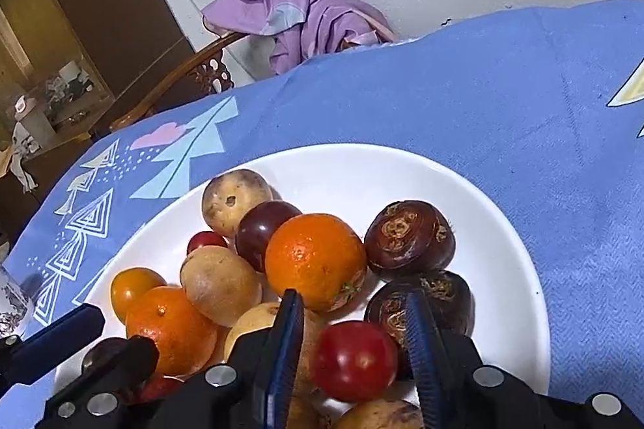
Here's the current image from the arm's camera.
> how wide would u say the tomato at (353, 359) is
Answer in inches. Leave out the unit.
1.2
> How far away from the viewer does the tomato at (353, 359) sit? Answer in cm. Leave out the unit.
12.3
